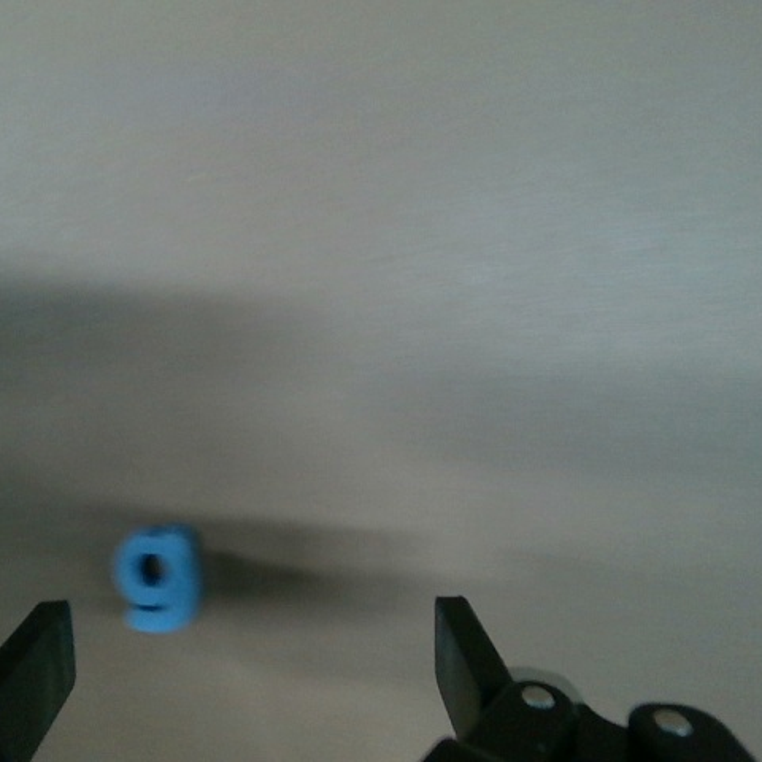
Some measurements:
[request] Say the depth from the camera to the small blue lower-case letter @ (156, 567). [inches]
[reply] It's about 7.9 in away.
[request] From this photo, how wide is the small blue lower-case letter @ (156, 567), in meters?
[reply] 0.027 m, roughly.
